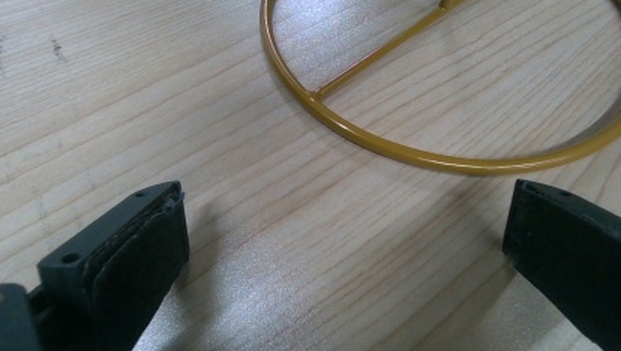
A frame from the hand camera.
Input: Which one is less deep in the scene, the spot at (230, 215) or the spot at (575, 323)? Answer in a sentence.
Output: The closer one is the spot at (575, 323).
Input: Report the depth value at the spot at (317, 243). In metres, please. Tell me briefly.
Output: About 0.099 m from the camera.
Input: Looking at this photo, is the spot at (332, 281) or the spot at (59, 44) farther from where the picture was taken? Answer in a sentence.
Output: The more distant is the spot at (59, 44).
